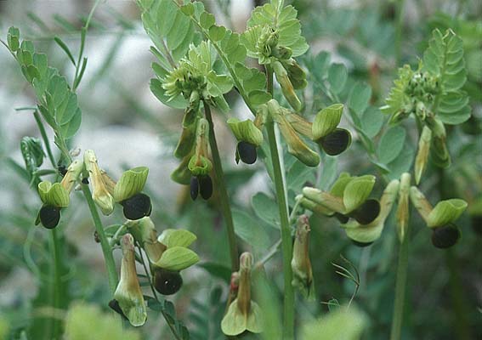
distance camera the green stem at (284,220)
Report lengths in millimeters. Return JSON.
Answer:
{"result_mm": 278}
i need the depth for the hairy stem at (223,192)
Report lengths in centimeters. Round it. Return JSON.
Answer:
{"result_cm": 28}
